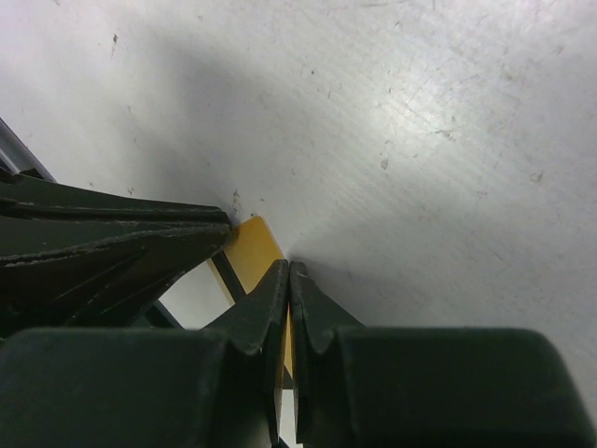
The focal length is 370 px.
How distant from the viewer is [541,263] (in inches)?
3.72

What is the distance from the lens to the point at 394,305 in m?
0.128

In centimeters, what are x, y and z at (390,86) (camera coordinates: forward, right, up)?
(10.2, 2.6, 3.8)

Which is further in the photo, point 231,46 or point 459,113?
point 231,46

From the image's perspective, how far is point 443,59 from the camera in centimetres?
9.2

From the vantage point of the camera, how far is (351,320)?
8.7 centimetres

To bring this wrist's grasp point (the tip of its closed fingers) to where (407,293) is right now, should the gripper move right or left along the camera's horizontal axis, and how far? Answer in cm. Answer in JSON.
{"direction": "right", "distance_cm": 4.0}

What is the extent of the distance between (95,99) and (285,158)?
0.134 metres

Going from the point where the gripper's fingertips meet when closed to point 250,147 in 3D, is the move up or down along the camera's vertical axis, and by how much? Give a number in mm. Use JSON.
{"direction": "up", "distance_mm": 48}

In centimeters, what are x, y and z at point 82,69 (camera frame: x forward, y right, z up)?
(19.8, -11.7, 8.3)

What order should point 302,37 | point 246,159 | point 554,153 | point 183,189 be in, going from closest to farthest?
point 554,153
point 302,37
point 246,159
point 183,189

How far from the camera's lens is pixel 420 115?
10.0cm

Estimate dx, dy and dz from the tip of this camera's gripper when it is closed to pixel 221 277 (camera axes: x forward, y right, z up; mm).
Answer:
(37, -35, -9)

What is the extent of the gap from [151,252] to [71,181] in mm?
167

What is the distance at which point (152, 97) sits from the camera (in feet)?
0.554

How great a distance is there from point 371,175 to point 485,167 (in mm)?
33

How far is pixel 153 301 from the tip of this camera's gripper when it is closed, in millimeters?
59

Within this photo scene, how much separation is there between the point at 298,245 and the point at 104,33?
13.9 cm

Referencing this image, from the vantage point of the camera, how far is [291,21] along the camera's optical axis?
11.3 centimetres

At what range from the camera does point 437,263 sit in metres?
0.112

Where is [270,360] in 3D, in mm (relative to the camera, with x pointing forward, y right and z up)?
(76, -5, -29)

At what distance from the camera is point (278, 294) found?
107mm

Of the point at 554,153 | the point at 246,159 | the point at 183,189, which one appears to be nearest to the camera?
the point at 554,153

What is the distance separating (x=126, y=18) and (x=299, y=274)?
0.137 meters

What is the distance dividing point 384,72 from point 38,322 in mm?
139

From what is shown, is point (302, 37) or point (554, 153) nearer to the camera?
point (554, 153)

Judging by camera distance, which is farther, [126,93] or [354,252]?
[126,93]
